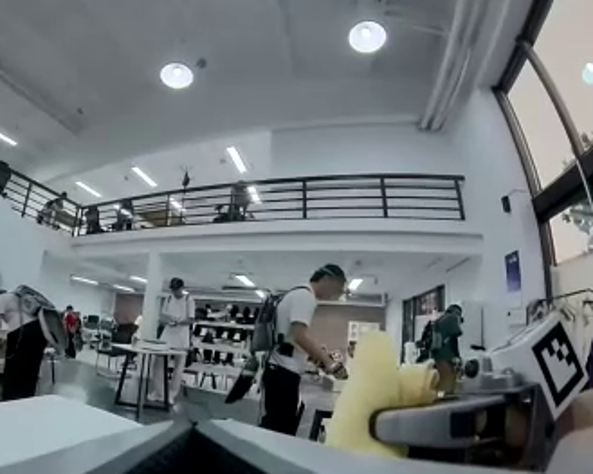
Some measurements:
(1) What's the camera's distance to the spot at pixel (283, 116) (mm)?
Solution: 5431 millimeters
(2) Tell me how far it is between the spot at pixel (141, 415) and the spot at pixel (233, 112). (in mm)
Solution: 5593 millimeters
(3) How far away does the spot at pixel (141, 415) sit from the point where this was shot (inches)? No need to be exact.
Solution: 87 inches
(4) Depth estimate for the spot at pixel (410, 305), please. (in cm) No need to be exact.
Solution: 792 centimeters
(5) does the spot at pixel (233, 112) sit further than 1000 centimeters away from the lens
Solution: no
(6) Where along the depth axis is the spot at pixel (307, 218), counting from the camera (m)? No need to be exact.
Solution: 4.50 meters
